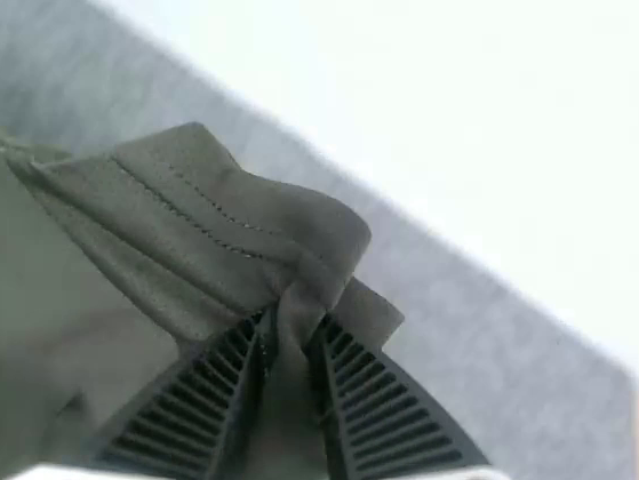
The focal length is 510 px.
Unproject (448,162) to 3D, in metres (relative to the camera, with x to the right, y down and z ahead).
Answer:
(0.098, -0.059, 0.389)

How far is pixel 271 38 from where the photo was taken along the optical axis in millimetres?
344

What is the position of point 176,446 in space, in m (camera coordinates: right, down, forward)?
(-0.023, 0.033, 0.084)

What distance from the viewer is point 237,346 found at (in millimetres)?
118

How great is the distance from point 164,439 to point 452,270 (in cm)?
35.3

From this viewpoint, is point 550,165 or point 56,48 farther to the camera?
point 550,165

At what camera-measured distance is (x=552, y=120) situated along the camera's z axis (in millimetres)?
344

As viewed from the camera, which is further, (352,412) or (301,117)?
(301,117)

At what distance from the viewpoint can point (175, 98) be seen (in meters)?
0.330

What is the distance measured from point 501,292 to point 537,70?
19.1cm

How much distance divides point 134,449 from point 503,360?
0.373m

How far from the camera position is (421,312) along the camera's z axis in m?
0.377

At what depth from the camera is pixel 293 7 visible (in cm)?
32.9

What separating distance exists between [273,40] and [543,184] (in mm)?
223

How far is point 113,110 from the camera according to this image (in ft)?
0.998

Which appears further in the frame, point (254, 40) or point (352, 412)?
point (254, 40)

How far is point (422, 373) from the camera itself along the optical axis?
0.359 metres

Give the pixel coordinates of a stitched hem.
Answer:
[192, 222]
